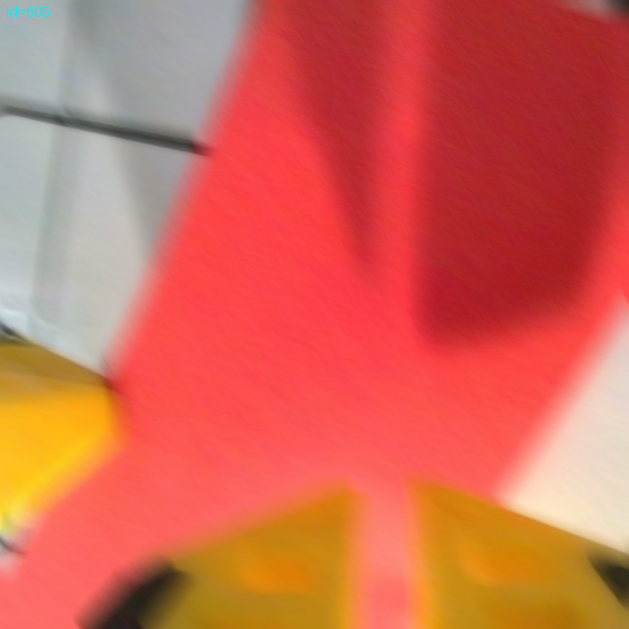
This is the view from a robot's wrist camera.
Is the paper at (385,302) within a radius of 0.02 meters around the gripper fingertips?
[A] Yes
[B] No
B

